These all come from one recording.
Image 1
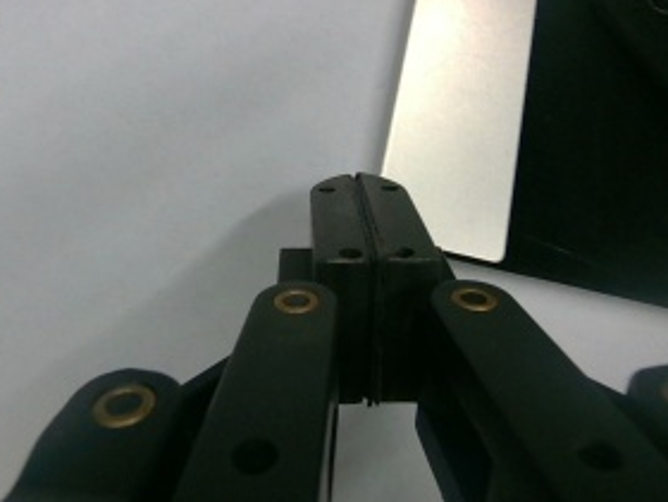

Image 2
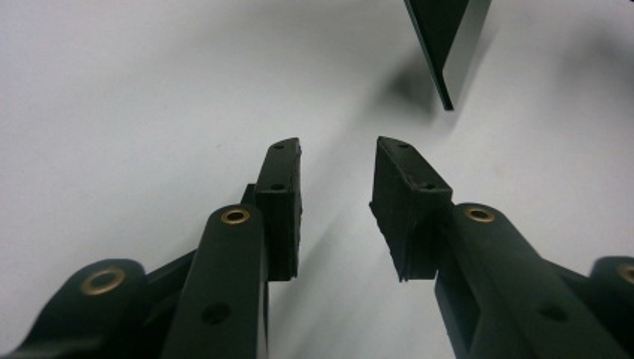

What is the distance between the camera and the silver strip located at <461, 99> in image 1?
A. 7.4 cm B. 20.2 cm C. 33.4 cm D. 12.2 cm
D

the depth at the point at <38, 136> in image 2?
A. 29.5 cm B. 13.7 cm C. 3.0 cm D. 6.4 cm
B

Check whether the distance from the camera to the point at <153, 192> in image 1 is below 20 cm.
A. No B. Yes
B

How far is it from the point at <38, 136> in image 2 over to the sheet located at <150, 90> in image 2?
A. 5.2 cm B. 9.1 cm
A

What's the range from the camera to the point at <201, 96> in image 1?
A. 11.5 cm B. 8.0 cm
A

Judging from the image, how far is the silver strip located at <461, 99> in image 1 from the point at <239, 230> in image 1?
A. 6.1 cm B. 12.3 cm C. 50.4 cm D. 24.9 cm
A

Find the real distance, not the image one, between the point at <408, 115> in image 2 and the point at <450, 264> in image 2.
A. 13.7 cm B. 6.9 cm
A

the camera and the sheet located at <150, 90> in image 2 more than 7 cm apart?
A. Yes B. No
A

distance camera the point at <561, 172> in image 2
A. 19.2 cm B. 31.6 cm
A

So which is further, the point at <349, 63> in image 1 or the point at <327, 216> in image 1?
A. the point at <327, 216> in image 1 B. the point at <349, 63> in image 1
B

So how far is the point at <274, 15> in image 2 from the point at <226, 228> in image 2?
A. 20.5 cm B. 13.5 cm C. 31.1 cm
A

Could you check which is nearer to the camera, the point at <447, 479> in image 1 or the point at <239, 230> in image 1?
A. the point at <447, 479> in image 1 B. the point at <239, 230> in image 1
A

